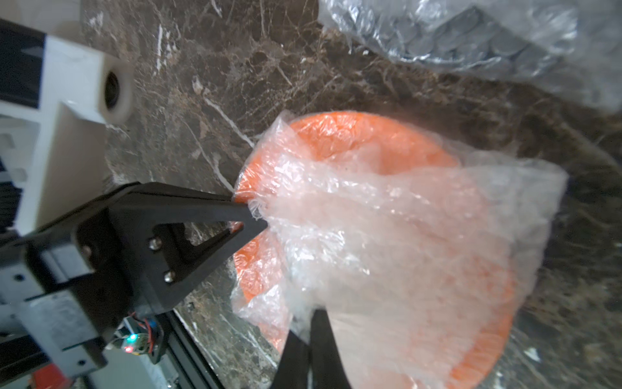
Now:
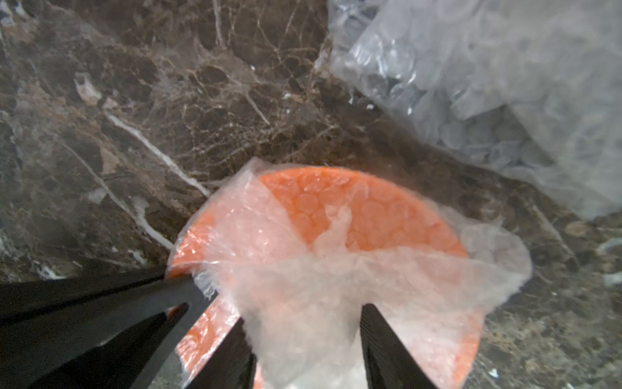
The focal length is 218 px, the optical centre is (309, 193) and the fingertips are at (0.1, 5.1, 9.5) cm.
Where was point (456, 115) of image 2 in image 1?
[425, 28]
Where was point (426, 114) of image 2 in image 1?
[390, 32]
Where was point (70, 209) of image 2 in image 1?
[184, 164]
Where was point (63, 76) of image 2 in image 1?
[187, 80]
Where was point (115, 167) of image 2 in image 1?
[206, 132]
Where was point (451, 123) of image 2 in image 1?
[422, 37]
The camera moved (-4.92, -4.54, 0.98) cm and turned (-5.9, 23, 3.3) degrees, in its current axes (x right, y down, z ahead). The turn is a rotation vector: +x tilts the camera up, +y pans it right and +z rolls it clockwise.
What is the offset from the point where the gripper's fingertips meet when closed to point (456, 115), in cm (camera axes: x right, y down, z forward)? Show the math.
In image 1: (425, 28)
Lens distortion: small
With the camera's turn undone = (425, 28) rotated by (5.9, -23, -3.3) degrees = (324, 8)
Disparity in x = 324 - 456 = -132 px
Pixels from centre = 324 - 309 = 15 px
Depth = (focal length * move right - pixels from centre * move ahead) / disparity = (218 * (-4.92) - 15 * 0.98) / (-132) = (-1072.56 - 14.7) / (-132) = -1087.26 / (-132) = 8.2 cm
Right of the camera ≈ 5.5 cm
Down from the camera ≈ -2.7 cm
From the fingertips = (right, down, depth) - fingertips = (5.5, -2.7, 8.2) - (0.1, 5.1, 9.5) = (5.4, -7.8, -1.3) cm
Between the fingers? no
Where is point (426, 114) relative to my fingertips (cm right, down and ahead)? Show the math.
In image 1: (390, 32)
Lens distortion: small
With the camera's turn undone = (390, 32) rotated by (5.9, -23, -3.3) degrees = (292, 3)
Disparity in x = 292 - 426 = -134 px
Pixels from centre = 292 - 309 = -17 px
Depth = (focal length * move right - pixels from centre * move ahead) / disparity = (218 * (-4.92) - (-17) * 0.98) / (-134) = (-1072.56 - (-16.66)) / (-134) = -1055.9 / (-134) = 7.9 cm
Right of the camera ≈ 4.2 cm
Down from the camera ≈ -2.6 cm
From the fingertips = (right, down, depth) - fingertips = (4.2, -2.6, 7.9) - (0.1, 5.1, 9.5) = (4.1, -7.7, -1.6) cm
Between the fingers? no
